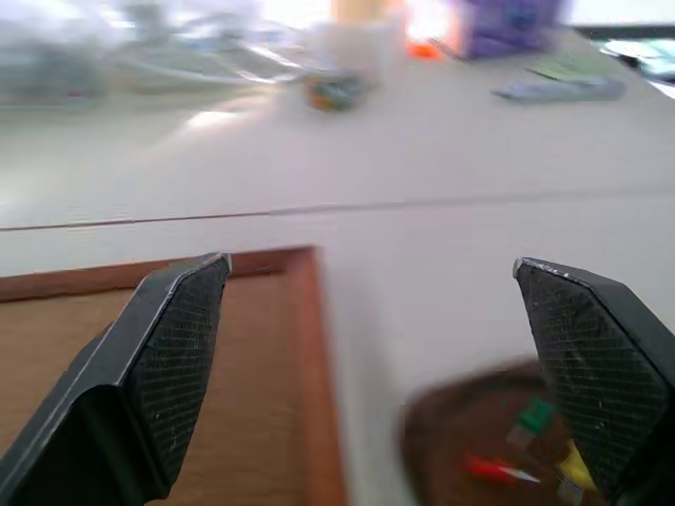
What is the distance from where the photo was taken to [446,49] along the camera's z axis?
0.48 meters

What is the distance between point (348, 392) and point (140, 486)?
130 mm

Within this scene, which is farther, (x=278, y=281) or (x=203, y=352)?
(x=278, y=281)

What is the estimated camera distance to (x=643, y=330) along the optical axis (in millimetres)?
63

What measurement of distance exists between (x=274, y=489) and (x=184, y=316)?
0.11m

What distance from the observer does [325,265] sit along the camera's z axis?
0.799ft

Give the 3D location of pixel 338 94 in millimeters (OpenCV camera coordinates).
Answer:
(5, -146, 381)

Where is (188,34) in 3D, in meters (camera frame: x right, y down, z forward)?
(-0.142, -0.216, 0.406)

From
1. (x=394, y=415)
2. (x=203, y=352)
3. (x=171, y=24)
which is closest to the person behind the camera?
(x=203, y=352)

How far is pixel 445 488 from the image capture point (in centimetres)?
14.9

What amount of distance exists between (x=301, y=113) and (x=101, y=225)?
203 millimetres

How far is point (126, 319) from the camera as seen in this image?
0.215 ft

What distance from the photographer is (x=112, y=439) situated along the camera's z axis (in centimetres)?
5.8

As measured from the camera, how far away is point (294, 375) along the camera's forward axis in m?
0.18

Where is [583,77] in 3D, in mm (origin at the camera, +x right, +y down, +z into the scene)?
(260, -183, 426)

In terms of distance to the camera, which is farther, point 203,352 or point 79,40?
point 79,40

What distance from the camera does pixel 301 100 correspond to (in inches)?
16.20

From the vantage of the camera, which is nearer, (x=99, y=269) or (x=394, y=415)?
(x=394, y=415)

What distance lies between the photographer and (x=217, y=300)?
9.5 cm

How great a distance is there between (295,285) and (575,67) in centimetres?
42.1

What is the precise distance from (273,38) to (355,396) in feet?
1.20

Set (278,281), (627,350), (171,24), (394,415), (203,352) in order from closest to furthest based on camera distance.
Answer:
(627,350), (203,352), (394,415), (278,281), (171,24)

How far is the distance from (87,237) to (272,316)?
0.15 m
